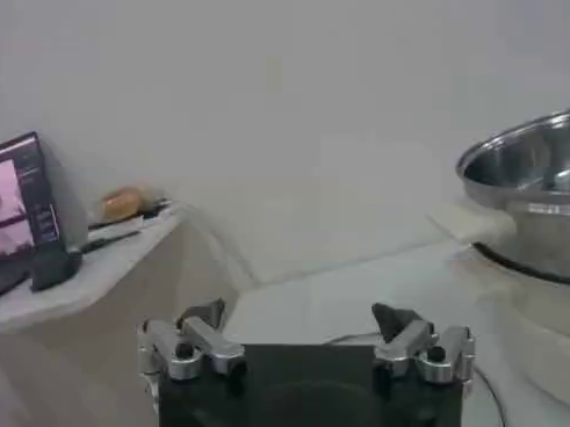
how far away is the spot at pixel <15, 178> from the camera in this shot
Looks like 78.7 cm.
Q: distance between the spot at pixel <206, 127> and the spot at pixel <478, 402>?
Around 60.7 cm.
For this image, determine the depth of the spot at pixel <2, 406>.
The depth is 88.2 cm.
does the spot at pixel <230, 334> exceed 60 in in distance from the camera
No.
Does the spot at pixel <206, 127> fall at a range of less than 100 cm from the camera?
Yes.
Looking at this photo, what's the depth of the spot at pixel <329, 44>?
It's 66.3 cm away.
